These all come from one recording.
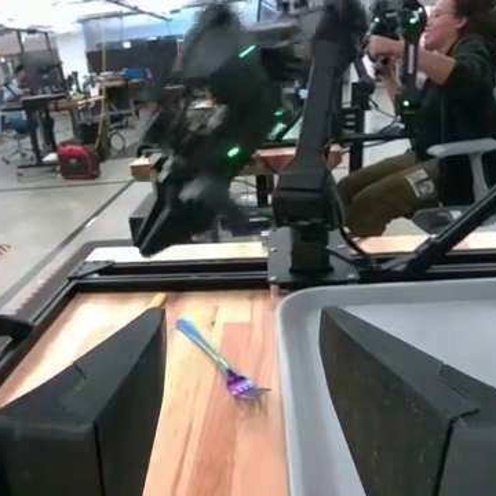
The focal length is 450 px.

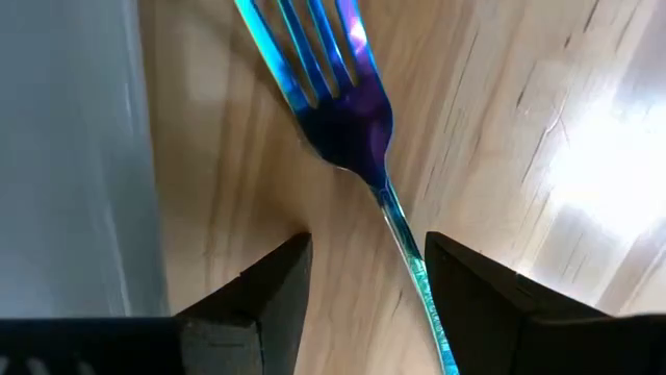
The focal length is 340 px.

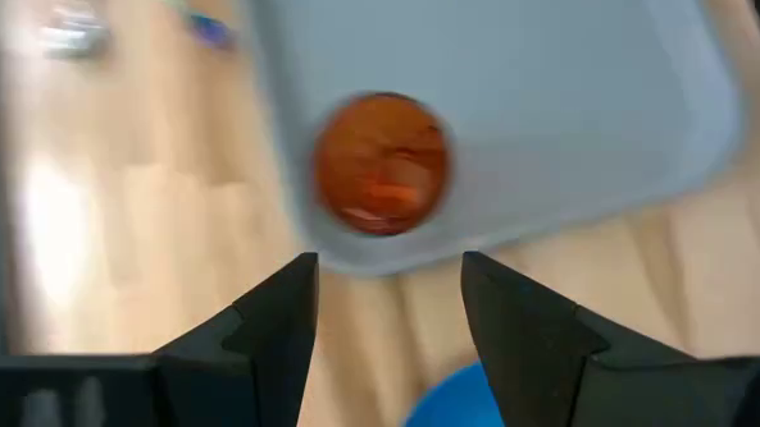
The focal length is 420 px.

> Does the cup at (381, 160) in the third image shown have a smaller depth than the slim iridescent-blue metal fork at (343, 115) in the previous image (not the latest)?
no
